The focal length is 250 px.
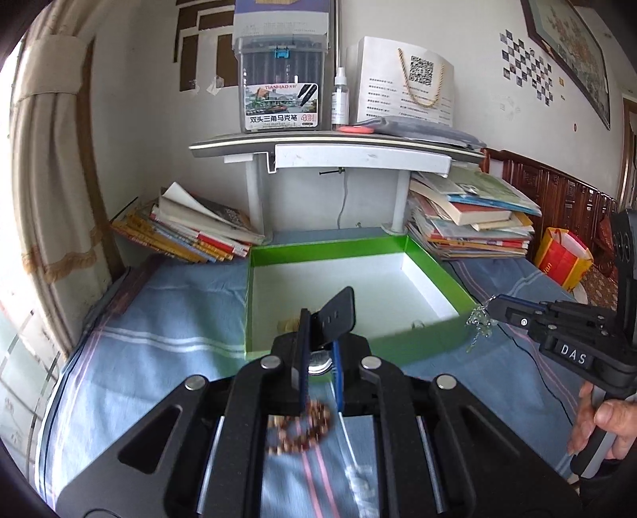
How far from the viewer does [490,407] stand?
0.195 meters

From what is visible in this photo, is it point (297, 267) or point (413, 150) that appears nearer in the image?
point (413, 150)

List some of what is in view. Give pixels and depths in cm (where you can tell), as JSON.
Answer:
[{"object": "marker case", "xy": [279, 80], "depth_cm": 32.9}, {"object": "white desk riser", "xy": [339, 152], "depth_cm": 27.6}, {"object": "brown bead bracelet", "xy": [307, 426]}, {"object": "black watch", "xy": [339, 315]}, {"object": "curtain", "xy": [52, 159]}, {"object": "green box", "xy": [434, 263], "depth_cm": 34.4}]

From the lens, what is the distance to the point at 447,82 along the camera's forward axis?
387 millimetres

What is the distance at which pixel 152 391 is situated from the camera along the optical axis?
0.211 meters

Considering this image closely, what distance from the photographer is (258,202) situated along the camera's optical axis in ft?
1.662

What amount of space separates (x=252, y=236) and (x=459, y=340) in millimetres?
400

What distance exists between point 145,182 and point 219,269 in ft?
1.055

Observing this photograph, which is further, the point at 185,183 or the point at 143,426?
the point at 185,183

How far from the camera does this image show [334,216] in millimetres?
637

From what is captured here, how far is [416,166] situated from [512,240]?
0.387 m

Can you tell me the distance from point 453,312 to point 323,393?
0.208 metres

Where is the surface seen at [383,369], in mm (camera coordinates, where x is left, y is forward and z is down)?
(-20, 68, 36)

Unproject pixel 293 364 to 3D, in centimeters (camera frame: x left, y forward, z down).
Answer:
(0.8, 7.5, 3.7)

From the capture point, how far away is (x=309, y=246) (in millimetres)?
388

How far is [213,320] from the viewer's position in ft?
1.077

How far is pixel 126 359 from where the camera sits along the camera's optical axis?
0.793ft

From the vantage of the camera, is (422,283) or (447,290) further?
(422,283)
